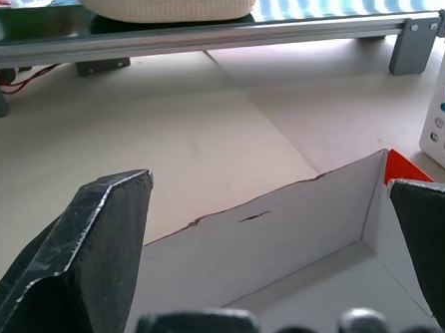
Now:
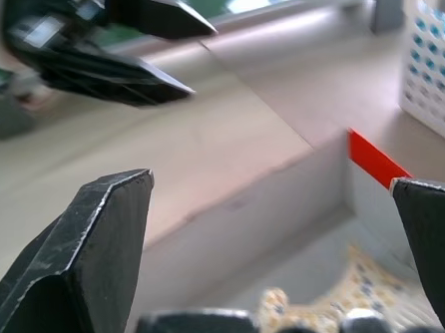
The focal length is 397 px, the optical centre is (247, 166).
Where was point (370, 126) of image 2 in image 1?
hidden
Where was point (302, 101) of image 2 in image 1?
[314, 128]
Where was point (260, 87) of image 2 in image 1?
[269, 108]
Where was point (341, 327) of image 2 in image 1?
on the gripper
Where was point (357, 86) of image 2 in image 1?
[374, 121]
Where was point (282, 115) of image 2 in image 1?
[292, 139]
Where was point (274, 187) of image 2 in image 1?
[294, 207]
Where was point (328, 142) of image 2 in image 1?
[364, 161]
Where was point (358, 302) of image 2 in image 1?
out of view
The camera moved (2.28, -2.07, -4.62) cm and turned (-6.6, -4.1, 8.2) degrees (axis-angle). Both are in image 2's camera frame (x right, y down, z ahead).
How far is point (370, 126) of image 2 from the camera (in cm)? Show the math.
Match in image 1: hidden, so can't triangulate
Depth ~ 36.2 cm
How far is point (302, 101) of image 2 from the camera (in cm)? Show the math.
Match in image 1: (314, 128)
Lens distortion: small
Corrected for the turn = (314, 128) rotated by (6.6, 4.1, -8.2) degrees = (335, 69)
Parallax in x = 335 - 302 = 33 px
Pixels from centre = 335 - 247 = 88 px
Depth = (focal length * move right - pixels from centre * move ahead) / parallax = (397 * 2.28 - 88 * (-4.62)) / 33 = (905.16 - (-406.56)) / 33 = 1311.72 / 33 = 39.7 cm
